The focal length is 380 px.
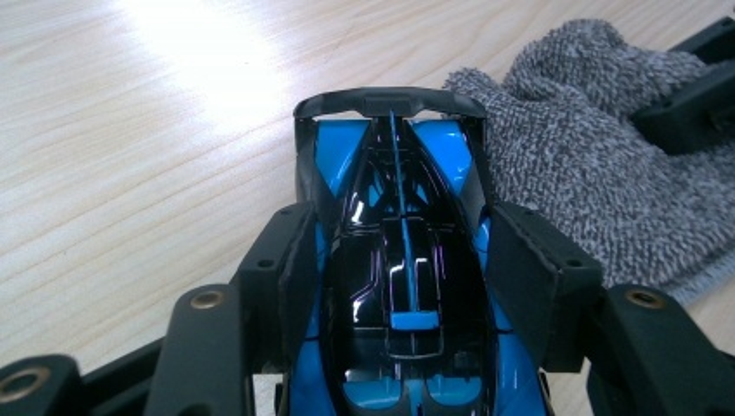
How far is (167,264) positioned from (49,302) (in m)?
0.037

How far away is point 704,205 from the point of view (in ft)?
0.471

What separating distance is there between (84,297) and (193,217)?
4.3cm

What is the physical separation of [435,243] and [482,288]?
0.015m

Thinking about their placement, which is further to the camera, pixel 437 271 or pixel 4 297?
pixel 4 297

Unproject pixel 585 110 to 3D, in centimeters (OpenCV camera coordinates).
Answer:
(8.6, -3.9, 14.8)

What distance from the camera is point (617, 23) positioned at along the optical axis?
0.240m

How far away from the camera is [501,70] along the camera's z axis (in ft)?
0.676

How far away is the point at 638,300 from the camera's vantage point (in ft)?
0.210

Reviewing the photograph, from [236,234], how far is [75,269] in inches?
2.19

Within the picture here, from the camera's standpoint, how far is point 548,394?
77mm

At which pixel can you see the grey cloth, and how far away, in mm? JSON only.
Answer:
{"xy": [598, 163], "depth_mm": 144}

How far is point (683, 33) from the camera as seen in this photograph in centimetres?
23.7

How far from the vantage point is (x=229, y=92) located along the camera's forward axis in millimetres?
187

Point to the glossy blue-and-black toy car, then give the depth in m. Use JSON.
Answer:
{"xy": [399, 260], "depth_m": 0.082}

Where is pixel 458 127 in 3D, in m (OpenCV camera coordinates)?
(0.029, -0.026, 0.121)

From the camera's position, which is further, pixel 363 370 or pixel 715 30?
pixel 715 30

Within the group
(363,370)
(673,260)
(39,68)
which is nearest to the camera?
(363,370)

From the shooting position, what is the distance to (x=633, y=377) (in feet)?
0.172
